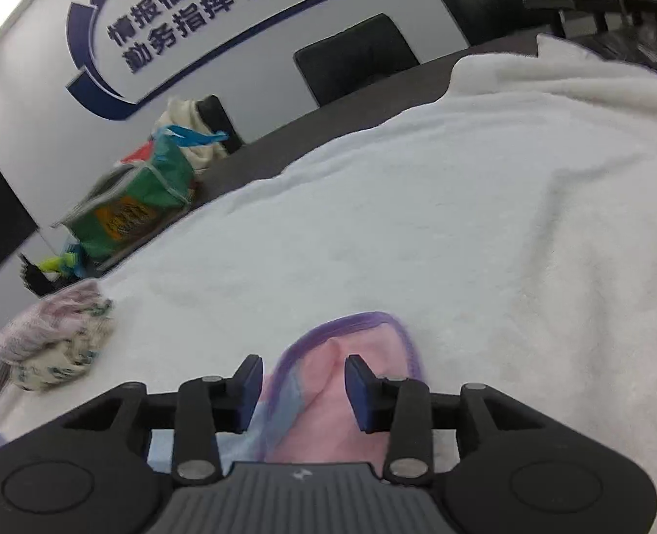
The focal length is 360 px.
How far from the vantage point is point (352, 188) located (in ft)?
1.225

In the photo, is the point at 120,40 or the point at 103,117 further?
the point at 103,117

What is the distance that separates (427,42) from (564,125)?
7.683ft

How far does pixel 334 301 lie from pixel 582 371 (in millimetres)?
164

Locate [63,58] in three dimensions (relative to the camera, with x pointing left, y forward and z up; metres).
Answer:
(1.976, 1.876, 1.623)

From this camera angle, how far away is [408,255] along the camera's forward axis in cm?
24.8

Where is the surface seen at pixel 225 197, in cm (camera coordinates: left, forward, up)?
(15.8, 54.0, 10.8)

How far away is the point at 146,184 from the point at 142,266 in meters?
0.195

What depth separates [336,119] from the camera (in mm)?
688

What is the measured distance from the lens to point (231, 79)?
218.7cm

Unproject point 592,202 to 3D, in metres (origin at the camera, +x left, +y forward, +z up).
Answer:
(-0.180, 0.197, 0.044)

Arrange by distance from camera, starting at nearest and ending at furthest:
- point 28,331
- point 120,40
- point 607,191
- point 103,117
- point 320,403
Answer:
point 320,403 < point 607,191 < point 28,331 < point 120,40 < point 103,117

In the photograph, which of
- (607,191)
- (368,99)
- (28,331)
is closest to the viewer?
(607,191)

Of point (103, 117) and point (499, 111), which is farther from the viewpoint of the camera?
point (103, 117)

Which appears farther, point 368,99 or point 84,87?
point 84,87

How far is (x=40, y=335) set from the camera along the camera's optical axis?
0.299m

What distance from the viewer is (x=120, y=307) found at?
1.437 feet

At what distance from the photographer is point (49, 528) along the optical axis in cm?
3.0

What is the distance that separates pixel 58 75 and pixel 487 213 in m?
3.124

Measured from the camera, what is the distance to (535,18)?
1.032m

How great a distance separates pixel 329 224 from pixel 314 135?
38.9cm

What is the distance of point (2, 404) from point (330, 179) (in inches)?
23.63

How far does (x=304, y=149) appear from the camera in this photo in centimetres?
60.8
